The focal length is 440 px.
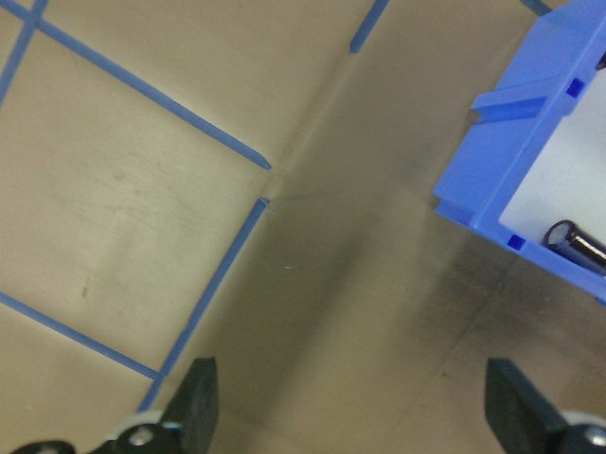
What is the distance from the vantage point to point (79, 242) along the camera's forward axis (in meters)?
0.41

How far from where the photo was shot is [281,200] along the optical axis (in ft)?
1.33

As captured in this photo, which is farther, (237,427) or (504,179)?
(237,427)

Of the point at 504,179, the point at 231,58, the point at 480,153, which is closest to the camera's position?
the point at 504,179

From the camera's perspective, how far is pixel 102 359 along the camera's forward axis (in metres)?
0.43

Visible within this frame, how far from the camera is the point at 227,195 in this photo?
0.40 meters

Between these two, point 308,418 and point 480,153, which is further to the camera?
point 308,418

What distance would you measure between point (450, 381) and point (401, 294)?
10.8cm

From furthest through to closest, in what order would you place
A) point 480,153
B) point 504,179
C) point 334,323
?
1. point 334,323
2. point 480,153
3. point 504,179

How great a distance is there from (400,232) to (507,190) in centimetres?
15.1

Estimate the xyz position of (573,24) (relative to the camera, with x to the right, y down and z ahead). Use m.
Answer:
(0.185, -0.142, 0.303)

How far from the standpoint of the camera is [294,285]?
421mm

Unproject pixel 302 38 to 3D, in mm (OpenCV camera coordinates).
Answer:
(-4, -163, 377)

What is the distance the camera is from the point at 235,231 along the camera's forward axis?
40.9 centimetres

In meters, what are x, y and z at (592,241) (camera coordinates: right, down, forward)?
(0.236, 0.012, 0.362)

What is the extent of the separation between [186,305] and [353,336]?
0.17 metres

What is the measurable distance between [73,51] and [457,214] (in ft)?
1.15

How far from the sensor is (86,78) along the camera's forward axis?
37.8 cm

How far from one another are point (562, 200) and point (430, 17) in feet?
0.68

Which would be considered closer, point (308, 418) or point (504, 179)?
point (504, 179)

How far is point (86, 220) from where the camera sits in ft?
1.32

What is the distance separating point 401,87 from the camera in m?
0.39

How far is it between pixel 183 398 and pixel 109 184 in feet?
1.07
